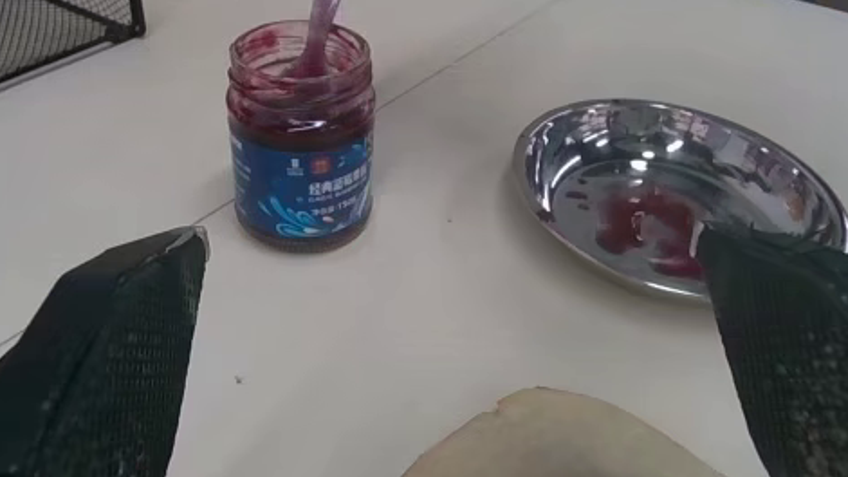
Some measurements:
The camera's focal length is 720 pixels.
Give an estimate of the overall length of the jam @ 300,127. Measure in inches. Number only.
3.6
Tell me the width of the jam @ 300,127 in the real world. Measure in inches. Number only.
2.1
